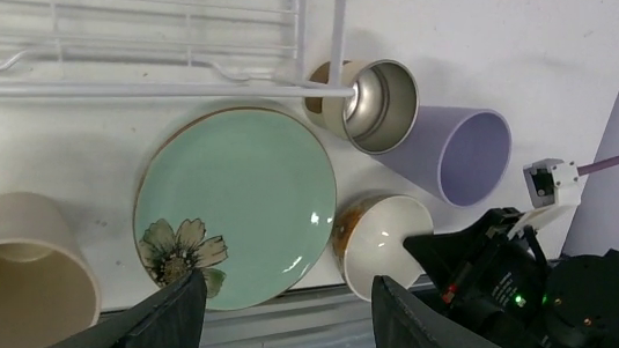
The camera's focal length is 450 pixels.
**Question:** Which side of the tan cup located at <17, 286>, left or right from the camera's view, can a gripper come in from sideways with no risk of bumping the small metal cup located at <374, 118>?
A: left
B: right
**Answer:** A

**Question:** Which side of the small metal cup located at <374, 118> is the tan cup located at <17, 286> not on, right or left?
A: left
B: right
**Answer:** B

